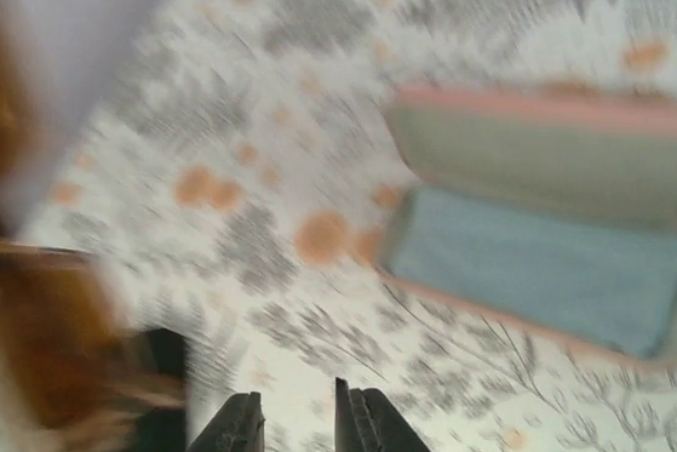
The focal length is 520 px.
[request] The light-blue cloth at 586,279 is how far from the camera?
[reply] 10.8 inches
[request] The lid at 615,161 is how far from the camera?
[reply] 9.3 inches
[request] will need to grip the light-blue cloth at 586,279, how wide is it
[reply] 2.4 inches
